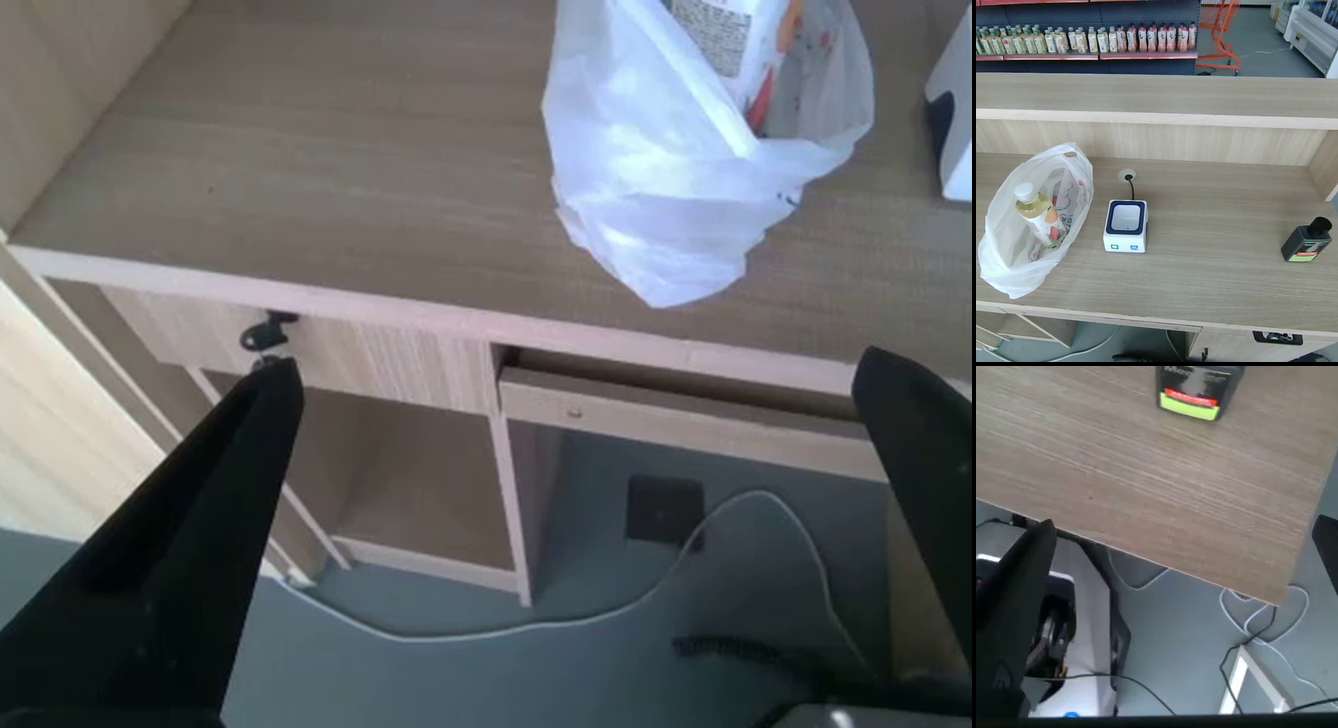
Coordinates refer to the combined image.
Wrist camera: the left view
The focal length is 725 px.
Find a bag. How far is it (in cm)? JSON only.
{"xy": [684, 155], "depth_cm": 31.9}
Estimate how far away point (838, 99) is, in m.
0.410
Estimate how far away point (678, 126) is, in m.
0.317
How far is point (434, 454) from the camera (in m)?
1.036
